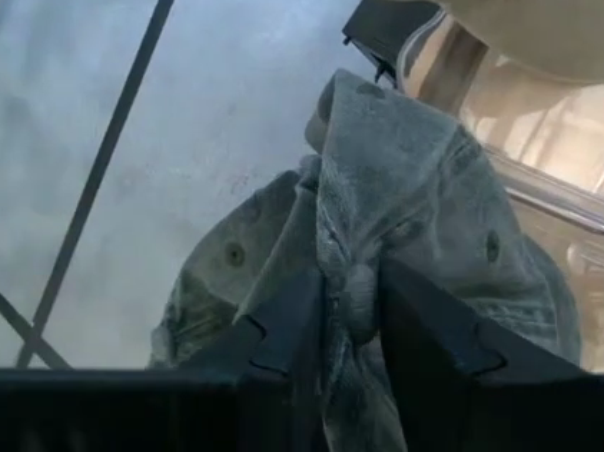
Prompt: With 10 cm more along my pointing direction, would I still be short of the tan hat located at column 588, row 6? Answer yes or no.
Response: yes

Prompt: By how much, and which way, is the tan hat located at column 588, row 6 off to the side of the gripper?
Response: right by 5.1 in

